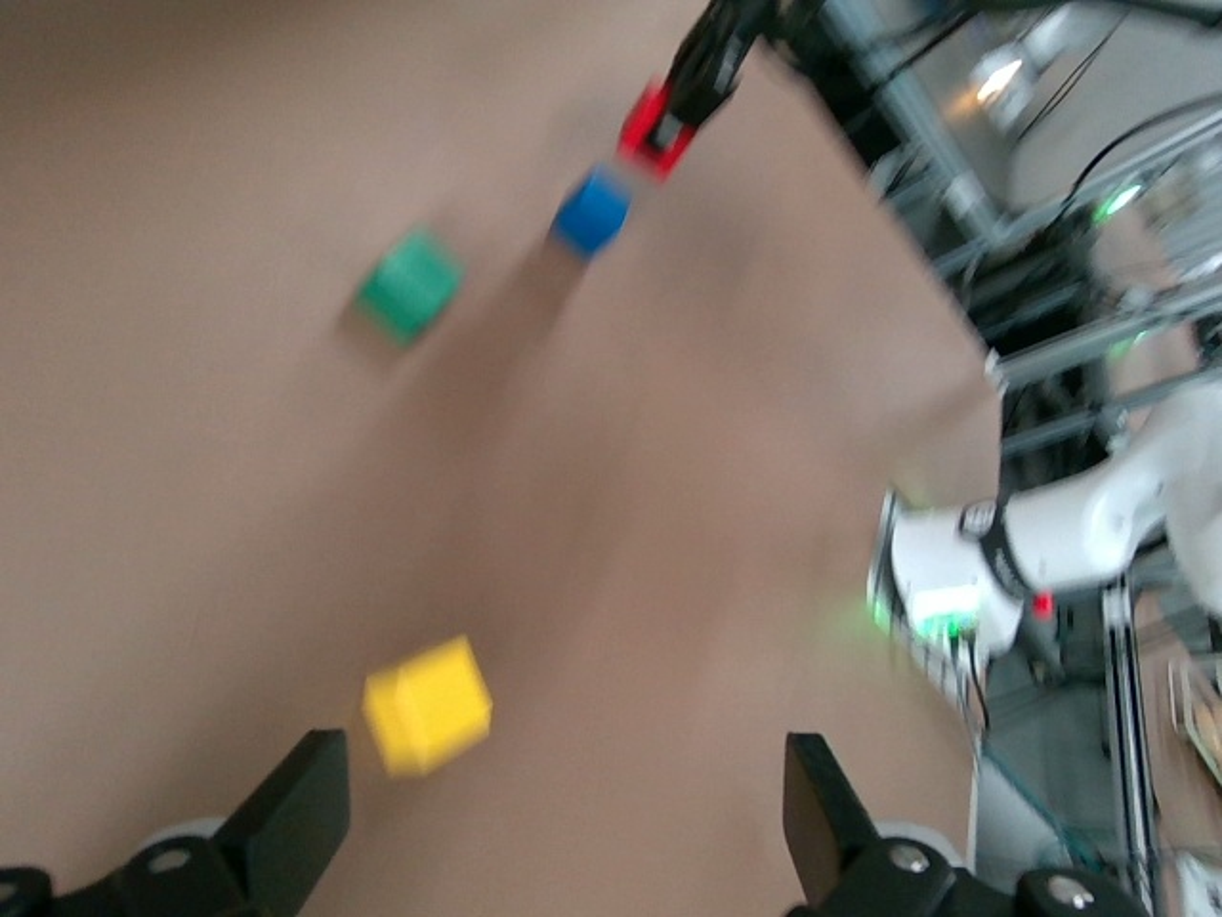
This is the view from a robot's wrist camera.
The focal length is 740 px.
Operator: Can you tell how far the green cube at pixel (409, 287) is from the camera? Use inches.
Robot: Roughly 20.4 inches.
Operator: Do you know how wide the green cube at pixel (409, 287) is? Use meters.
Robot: Roughly 0.069 meters.
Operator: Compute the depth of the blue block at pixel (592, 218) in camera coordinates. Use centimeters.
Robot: Roughly 68.8 centimeters.
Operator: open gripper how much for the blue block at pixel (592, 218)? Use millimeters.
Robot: Roughly 75 millimeters.
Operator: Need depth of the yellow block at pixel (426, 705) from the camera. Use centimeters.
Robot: Roughly 43.5 centimeters.
